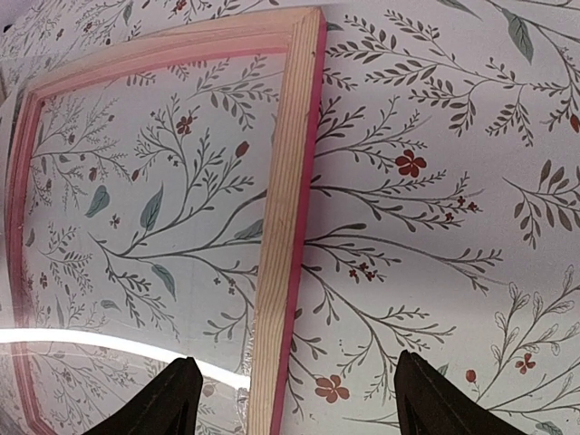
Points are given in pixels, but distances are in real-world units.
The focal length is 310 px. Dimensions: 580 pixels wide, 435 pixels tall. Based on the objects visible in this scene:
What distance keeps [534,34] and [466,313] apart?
16.9 centimetres

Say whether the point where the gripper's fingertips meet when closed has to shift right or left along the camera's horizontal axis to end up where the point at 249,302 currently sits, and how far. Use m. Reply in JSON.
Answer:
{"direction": "left", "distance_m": 0.025}

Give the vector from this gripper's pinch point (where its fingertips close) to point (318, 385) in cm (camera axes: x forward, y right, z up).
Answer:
(5.9, 1.3, -4.1)

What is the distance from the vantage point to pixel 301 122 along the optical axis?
0.479 feet

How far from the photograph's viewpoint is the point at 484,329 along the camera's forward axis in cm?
12.9

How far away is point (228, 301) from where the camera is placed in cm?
16.9

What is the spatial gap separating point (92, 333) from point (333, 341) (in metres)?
0.195

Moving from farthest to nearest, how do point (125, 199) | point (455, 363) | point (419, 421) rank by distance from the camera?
point (125, 199), point (455, 363), point (419, 421)

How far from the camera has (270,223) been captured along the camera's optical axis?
0.149 m

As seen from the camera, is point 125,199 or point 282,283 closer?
point 282,283

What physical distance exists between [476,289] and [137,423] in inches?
5.91

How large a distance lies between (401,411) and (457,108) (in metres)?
0.142

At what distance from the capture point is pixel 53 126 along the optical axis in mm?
239

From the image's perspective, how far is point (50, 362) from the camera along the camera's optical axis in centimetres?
22.8

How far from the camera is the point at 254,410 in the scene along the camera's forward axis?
0.151 m

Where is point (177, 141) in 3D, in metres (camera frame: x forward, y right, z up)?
(0.186, -0.074, 0.048)

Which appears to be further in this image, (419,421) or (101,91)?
(101,91)

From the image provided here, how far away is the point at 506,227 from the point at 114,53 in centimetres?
28.4

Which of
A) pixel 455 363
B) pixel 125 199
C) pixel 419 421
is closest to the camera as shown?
pixel 419 421

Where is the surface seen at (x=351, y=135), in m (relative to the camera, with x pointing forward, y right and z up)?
(0.155, 0.031, 0.042)

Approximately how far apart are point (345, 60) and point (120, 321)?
0.755 ft

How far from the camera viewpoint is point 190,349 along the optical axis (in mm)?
176

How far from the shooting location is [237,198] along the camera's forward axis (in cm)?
17.1

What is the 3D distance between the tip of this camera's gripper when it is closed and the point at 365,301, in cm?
6.6

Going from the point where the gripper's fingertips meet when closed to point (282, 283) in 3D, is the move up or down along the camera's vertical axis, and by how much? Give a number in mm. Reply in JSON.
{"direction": "up", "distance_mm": 20}

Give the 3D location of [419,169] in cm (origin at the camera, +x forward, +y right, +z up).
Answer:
(14.4, 6.3, 2.3)

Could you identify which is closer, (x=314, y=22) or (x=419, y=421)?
(x=419, y=421)
